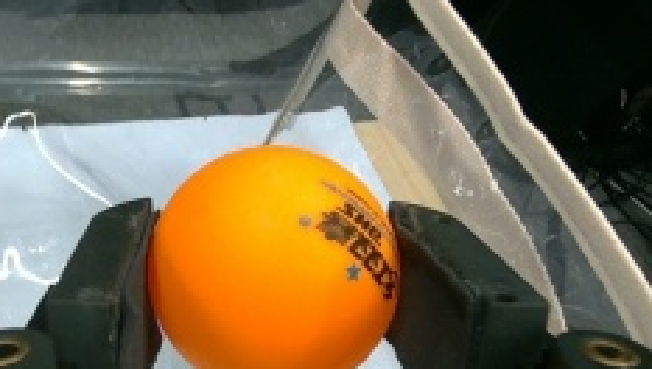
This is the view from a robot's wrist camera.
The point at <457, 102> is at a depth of 22.5 cm.
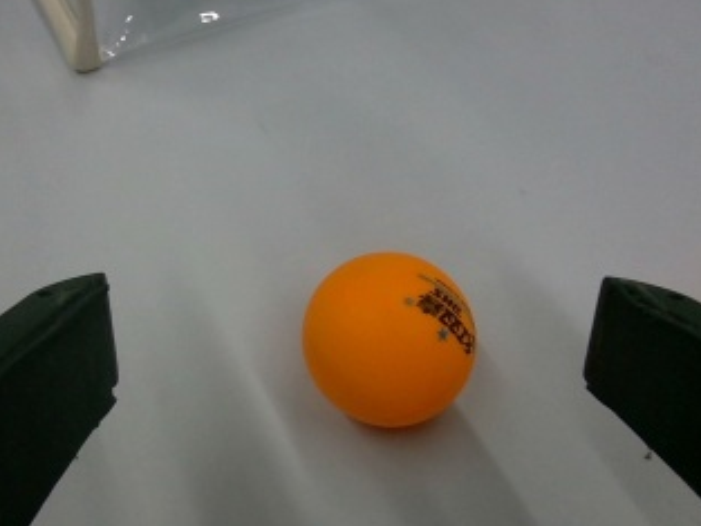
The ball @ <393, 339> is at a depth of 9.8 cm.
